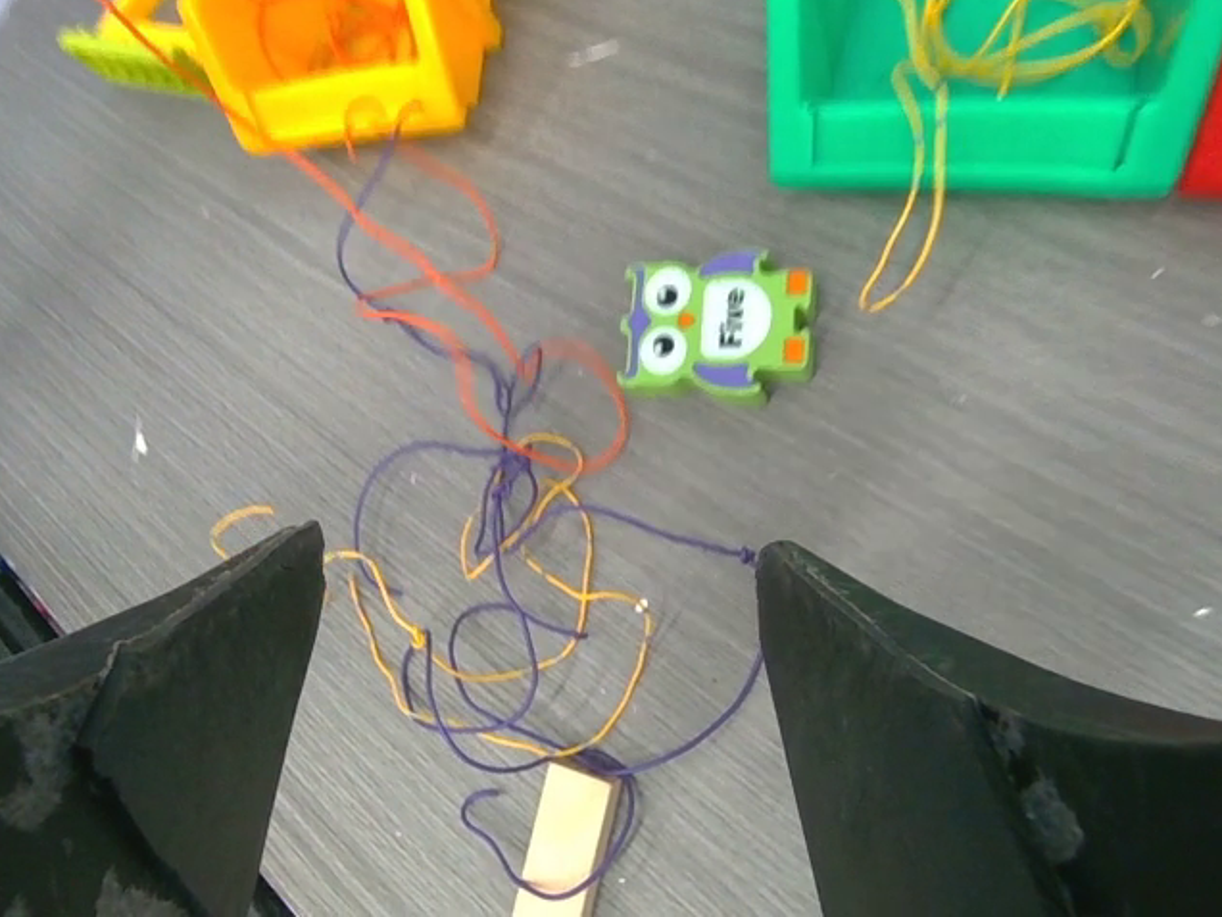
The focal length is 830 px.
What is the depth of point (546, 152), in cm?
36.5
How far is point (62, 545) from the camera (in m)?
0.434
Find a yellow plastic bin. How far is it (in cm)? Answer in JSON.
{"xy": [317, 81], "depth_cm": 36.6}
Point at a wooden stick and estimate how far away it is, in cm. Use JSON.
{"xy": [579, 793], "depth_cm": 29.3}
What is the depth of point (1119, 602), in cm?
25.4
